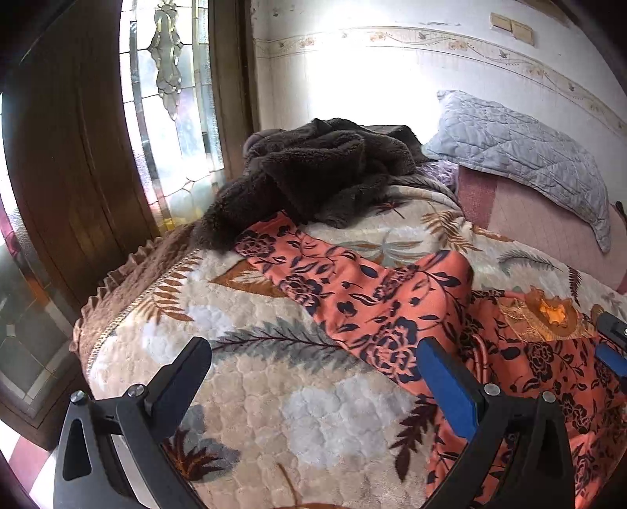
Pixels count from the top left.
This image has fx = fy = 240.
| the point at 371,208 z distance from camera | 49.9 cm. |
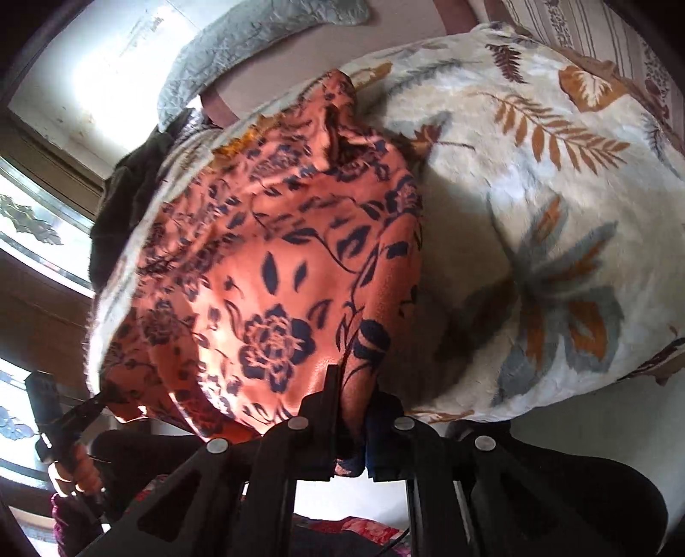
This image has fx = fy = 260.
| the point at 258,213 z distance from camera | 24.6 cm. |
